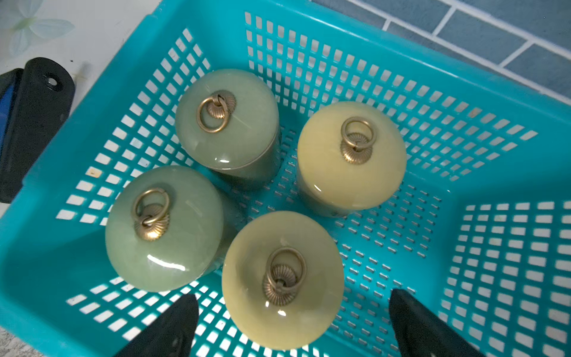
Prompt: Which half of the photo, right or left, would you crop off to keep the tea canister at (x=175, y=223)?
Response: Right.

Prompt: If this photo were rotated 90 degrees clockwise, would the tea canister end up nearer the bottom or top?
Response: Top.

